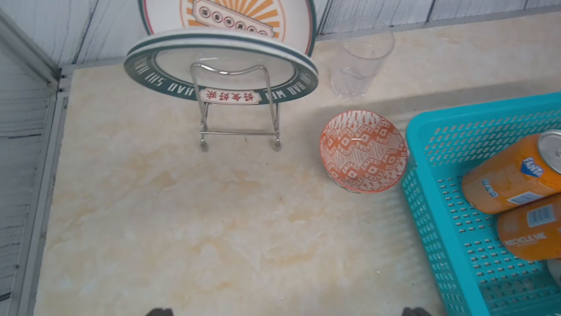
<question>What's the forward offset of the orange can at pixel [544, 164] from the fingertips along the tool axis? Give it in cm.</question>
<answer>Approx. 16.9 centimetres.</answer>
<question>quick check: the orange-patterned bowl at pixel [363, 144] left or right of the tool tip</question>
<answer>Right.</answer>
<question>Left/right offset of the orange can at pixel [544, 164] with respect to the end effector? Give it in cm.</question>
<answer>Right 27.4 centimetres.</answer>
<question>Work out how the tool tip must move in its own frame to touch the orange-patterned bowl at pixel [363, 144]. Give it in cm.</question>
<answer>Right 12.6 centimetres / down 4.3 centimetres / forward 28.4 centimetres.</answer>
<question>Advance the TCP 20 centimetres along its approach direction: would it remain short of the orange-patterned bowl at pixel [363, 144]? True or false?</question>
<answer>True.</answer>
